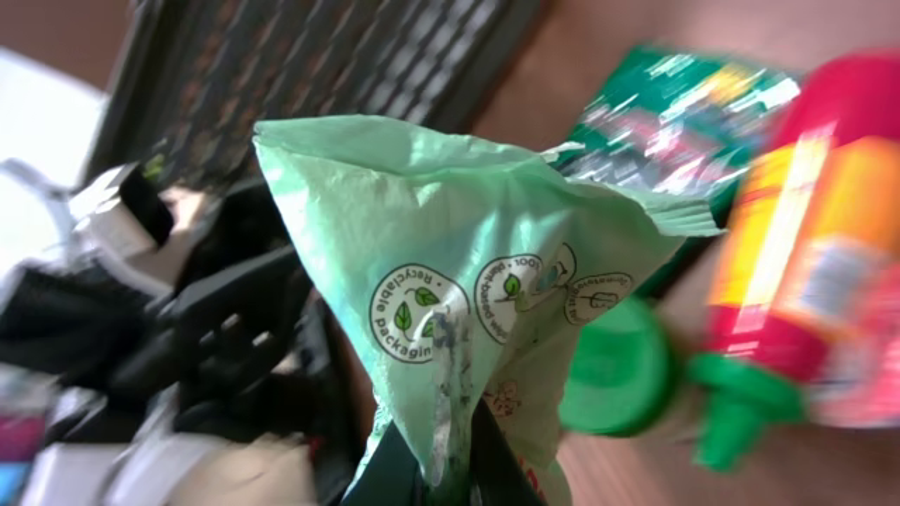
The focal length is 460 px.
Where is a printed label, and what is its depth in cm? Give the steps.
Location: (416, 294)
Edges: (383, 348), (440, 276)
Apparent size = sqrt((440 - 383)^2 + (348 - 276)^2) = 92 px
True size: about 1.5 cm
Distance = focal length * true size / apparent size = 460 * 1.5 / 92 = 7.5 cm
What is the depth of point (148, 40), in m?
0.309
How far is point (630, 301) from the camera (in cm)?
20.0
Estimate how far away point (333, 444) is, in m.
0.425
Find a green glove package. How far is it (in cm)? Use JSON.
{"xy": [470, 253], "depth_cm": 8.0}
